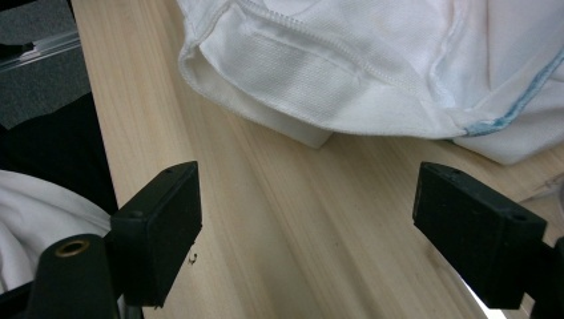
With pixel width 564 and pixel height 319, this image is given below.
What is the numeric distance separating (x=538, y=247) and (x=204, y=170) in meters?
0.142

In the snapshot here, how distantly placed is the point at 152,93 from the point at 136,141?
0.115 feet

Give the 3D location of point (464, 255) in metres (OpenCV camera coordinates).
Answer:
(0.048, 0.025, 0.075)

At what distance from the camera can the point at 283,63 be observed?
0.102m

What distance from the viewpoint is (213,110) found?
0.179m

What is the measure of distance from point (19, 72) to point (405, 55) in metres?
1.431

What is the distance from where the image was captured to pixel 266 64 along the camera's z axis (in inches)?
4.02

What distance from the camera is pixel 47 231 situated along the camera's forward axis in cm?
17.8

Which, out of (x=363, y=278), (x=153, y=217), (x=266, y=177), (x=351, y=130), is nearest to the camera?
(x=153, y=217)

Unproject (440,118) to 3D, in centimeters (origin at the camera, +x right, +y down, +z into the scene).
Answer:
(5.8, -1.5, 10.5)

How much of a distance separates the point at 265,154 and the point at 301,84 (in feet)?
0.216

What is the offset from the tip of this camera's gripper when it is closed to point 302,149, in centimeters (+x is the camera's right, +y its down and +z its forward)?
(0.3, -1.2, 5.2)

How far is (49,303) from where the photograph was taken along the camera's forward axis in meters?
0.047

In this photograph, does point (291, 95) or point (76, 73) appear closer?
point (291, 95)

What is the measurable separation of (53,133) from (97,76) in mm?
97

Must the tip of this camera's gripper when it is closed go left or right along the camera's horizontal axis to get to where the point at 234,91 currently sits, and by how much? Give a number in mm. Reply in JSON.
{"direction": "left", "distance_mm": 30}

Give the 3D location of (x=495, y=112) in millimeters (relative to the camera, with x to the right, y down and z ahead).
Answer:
(73, -16, 98)

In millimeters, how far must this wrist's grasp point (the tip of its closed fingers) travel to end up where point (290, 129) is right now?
34

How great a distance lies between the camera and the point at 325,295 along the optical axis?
13.3 cm

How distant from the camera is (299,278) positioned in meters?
0.137

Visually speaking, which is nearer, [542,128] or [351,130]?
[351,130]

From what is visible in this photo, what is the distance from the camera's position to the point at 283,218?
0.149 m

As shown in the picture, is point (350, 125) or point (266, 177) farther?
point (266, 177)

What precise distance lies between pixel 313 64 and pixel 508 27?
11.2 cm

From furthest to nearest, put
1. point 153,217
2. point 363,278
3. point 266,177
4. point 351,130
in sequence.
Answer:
point 266,177 → point 363,278 → point 351,130 → point 153,217

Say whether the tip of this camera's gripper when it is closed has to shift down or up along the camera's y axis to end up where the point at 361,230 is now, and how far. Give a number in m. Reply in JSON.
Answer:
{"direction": "down", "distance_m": 0.029}

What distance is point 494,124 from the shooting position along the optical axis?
95mm
